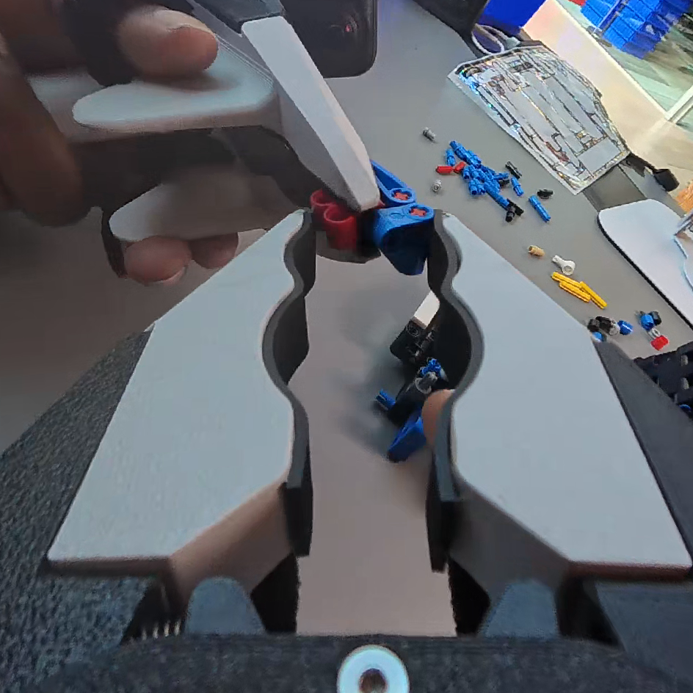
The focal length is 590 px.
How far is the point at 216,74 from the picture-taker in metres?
0.148

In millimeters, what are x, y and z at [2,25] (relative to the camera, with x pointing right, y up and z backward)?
(-103, 97, -172)

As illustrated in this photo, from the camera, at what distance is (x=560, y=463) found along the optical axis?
75 mm

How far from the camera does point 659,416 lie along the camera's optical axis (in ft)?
0.262

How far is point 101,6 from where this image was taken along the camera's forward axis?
5.76 inches

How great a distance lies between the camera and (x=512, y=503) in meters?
0.071

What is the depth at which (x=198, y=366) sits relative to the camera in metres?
0.090

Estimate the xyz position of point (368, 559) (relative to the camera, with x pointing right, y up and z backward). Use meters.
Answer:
(0.008, -0.072, -0.218)

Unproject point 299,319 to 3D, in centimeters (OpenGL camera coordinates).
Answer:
(-0.8, 0.5, -10.4)

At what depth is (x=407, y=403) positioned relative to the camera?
0.250 metres

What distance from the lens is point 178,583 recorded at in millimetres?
68

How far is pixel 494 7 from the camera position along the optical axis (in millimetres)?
692
